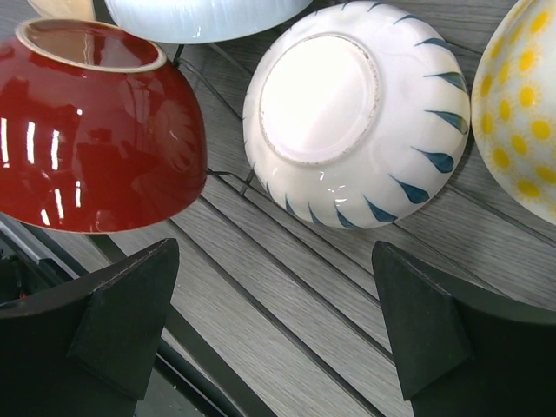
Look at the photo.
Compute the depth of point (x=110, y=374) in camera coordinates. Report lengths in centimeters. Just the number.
9.2

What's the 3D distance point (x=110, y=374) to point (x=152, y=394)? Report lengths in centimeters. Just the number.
27.5

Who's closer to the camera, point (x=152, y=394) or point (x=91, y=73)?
point (x=91, y=73)

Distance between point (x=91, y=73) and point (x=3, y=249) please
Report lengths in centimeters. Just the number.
46.5

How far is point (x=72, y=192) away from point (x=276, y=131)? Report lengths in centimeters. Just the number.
9.1

